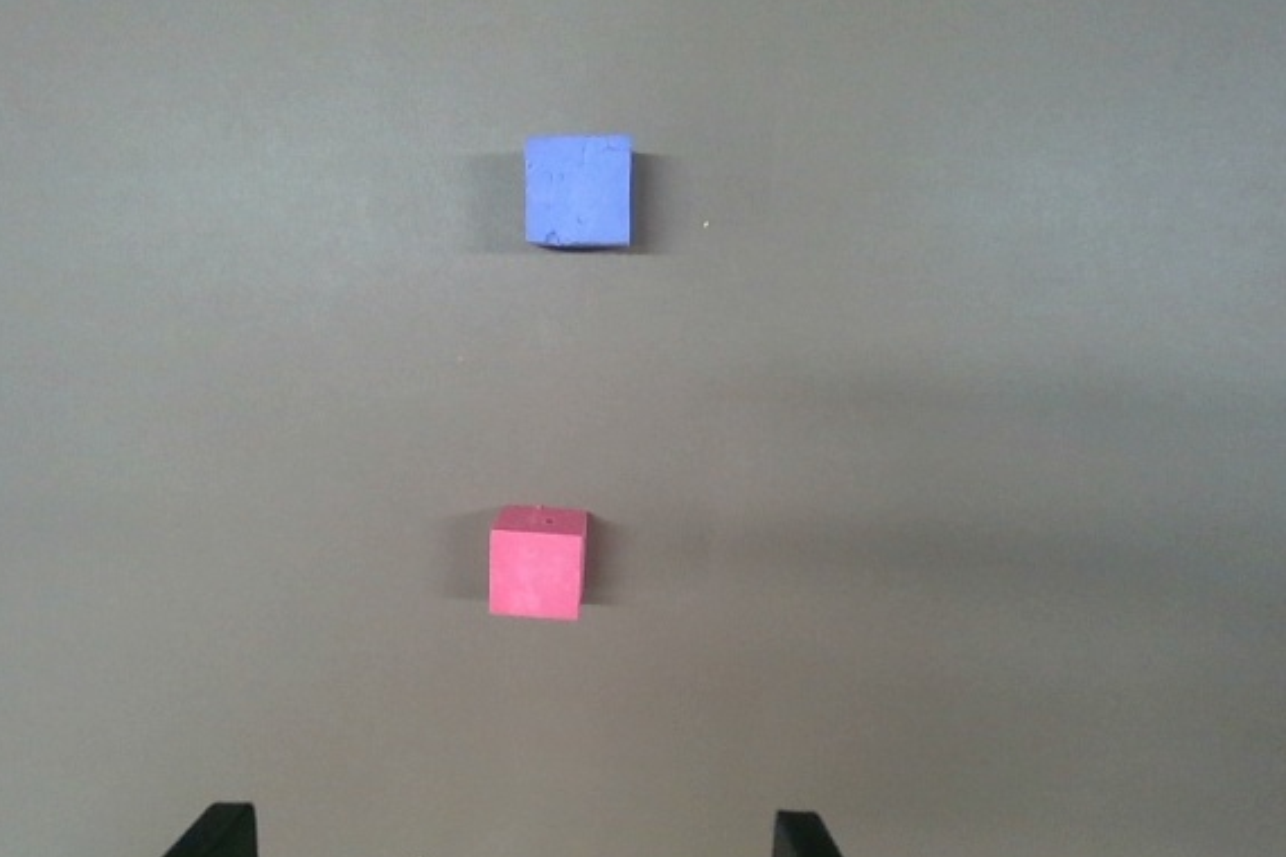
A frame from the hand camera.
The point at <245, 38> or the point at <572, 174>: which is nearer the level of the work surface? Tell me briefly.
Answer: It's the point at <245, 38>.
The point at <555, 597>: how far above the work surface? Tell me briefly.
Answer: Its height is 5.9 centimeters.
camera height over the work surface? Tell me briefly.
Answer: It's 59.9 centimeters up.
